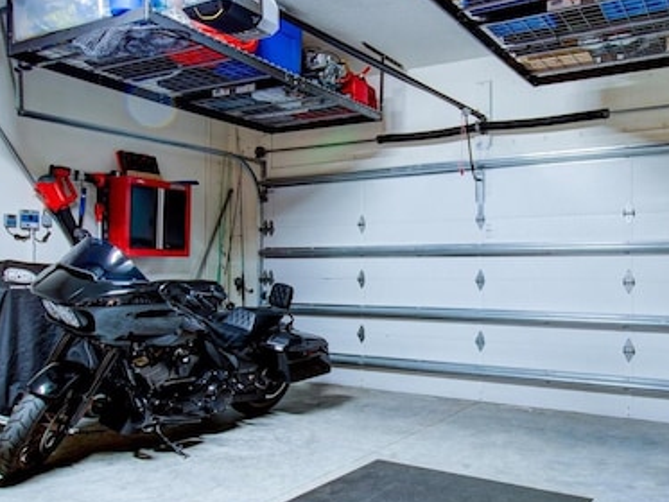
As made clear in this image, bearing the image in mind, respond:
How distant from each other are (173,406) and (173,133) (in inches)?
126

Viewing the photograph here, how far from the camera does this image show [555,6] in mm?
3148

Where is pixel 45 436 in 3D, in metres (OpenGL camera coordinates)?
(-1.51, -0.99, -3.35)

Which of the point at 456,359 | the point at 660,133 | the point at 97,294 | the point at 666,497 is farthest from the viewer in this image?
the point at 456,359

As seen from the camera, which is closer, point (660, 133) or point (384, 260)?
point (660, 133)

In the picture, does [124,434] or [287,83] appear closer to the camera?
[124,434]

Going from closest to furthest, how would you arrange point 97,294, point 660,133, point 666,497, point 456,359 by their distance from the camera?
point 666,497 → point 97,294 → point 660,133 → point 456,359

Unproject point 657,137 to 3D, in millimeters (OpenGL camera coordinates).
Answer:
(2463, 867, -4520)

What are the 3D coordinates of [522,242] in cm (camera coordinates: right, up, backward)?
(160, 6, -509)

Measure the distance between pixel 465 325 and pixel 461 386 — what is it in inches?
21.7

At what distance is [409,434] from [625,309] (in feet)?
6.49

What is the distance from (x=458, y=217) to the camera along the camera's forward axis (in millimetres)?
5477

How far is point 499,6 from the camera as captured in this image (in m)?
3.20

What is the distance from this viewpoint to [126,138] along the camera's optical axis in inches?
232

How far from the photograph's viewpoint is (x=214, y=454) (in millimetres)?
3728

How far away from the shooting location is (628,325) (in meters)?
4.50

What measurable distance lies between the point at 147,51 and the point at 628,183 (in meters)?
3.52

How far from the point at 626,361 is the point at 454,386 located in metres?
1.52

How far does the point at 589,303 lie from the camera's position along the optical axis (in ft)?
15.5

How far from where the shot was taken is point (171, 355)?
3.99 metres

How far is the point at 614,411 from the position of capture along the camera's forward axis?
179 inches

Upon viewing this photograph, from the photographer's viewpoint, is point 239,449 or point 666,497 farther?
point 239,449

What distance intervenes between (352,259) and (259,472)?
3.03 metres
